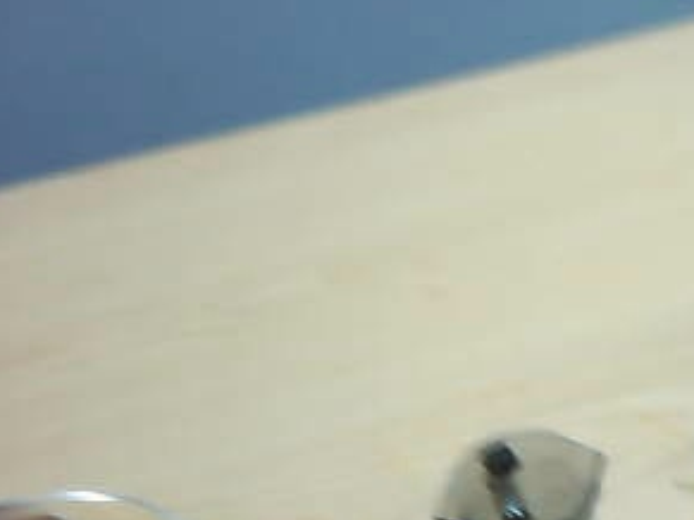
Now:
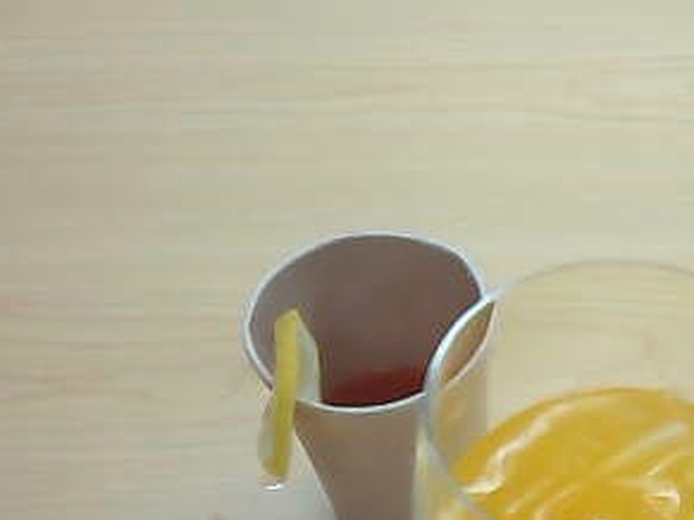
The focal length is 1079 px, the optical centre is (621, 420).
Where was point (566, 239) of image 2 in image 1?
[225, 448]
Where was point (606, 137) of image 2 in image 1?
[253, 343]
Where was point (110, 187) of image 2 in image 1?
out of view
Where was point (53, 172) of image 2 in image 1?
out of view
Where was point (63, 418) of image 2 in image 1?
out of view
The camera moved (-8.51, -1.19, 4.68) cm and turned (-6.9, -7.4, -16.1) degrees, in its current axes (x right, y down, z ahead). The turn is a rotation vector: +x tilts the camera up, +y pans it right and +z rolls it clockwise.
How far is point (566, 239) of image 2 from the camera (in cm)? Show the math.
In image 1: (225, 448)
Lens distortion: small
Without the rotation = (225, 448) rotated by (6.9, 7.4, 16.1) degrees = (398, 232)
Parallax in x = 398 - 566 = -168 px
Pixels from centre = 398 - 621 = -223 px
Depth = (focal length × move right - pixels from centre × move ahead) / parallax = (1079 × (-8.51) - (-223) × 4.68) / (-168) = (-9182.29 - (-1043.64)) / (-168) = -8138.65 / (-168) = 48.4 cm
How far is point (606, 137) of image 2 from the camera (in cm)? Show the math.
In image 1: (253, 343)
Lens distortion: small
Without the rotation = (253, 343) rotated by (6.9, 7.4, 16.1) degrees = (448, 138)
Parallax in x = 448 - 606 = -158 px
Pixels from centre = 448 - 621 = -173 px
Depth = (focal length × move right - pixels from centre × move ahead) / parallax = (1079 × (-8.51) - (-173) × 4.68) / (-158) = (-9182.29 - (-809.64)) / (-158) = -8372.65 / (-158) = 53.0 cm
